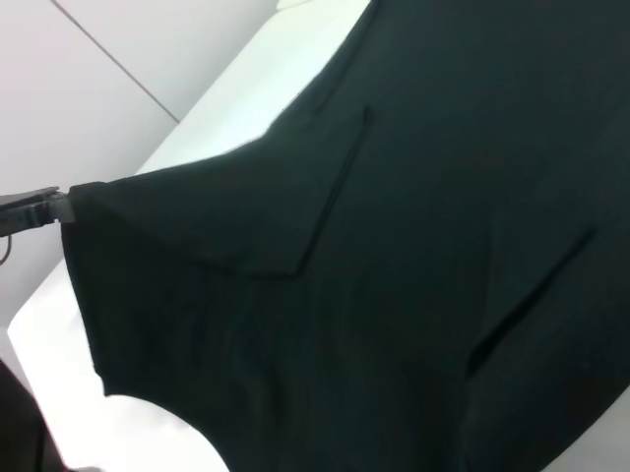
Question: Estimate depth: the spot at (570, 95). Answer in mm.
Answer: 362

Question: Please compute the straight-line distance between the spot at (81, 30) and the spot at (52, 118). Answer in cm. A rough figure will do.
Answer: 13

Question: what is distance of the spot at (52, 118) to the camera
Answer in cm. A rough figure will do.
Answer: 86

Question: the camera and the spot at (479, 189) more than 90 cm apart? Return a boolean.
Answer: False

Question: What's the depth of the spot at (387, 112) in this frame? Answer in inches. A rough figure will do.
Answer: 18

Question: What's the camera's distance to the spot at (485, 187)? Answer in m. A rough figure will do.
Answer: 0.36

